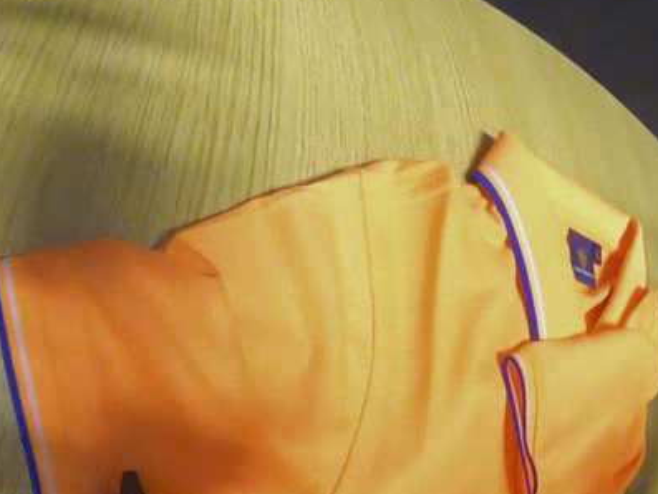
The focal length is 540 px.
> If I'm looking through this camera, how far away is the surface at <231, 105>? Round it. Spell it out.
Twenty centimetres
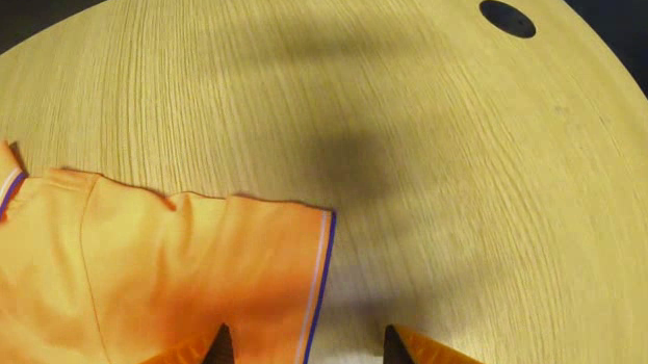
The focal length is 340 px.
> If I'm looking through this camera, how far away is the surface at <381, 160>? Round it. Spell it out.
Seventeen centimetres
